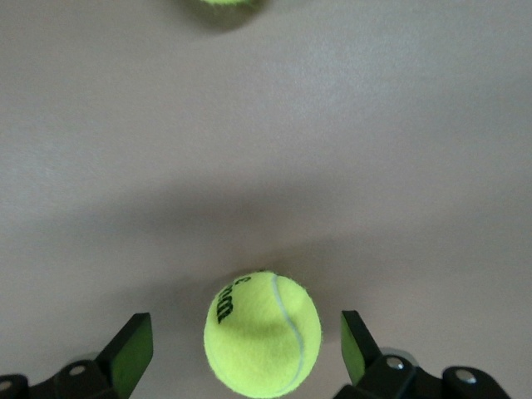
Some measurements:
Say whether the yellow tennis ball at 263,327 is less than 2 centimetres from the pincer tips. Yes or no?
Yes.
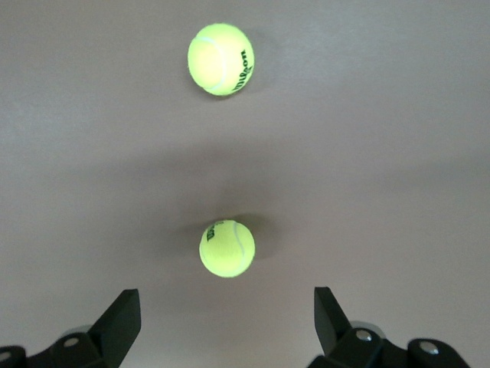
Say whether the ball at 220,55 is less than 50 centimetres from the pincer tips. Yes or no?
Yes.
